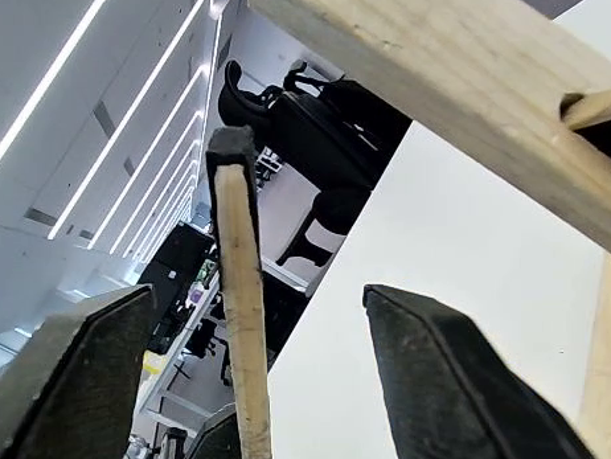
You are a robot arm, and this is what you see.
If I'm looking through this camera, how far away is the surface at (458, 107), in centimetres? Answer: 11.5
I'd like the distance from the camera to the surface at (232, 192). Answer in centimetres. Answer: 8.2
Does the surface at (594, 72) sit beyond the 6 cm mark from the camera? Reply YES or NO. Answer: YES.
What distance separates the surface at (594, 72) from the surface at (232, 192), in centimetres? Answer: 10.4
